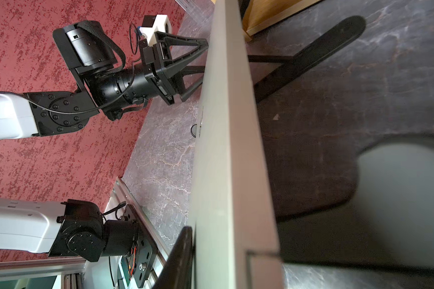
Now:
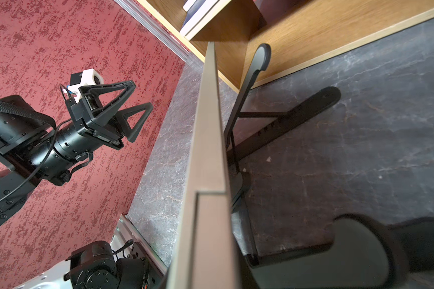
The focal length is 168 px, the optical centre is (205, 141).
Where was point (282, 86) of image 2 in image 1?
[303, 22]
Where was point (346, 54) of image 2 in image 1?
out of view
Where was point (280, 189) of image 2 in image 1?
[287, 153]
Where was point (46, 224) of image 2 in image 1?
[39, 183]
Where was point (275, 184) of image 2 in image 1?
[282, 147]
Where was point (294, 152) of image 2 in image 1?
[310, 106]
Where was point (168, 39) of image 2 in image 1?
out of view
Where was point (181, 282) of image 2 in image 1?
on the gripper
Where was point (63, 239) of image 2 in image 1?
[58, 198]
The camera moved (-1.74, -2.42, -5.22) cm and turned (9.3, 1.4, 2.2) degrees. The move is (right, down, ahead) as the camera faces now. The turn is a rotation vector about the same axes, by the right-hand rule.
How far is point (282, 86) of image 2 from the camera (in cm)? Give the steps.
Same point in image 1: (303, 22)
Lens distortion: small, but non-square pixels can throw off triangulation
Depth ≈ 30.9 cm
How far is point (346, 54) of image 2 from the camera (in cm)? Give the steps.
Same point in image 1: out of view, so can't triangulate
Depth ≈ 24.4 cm
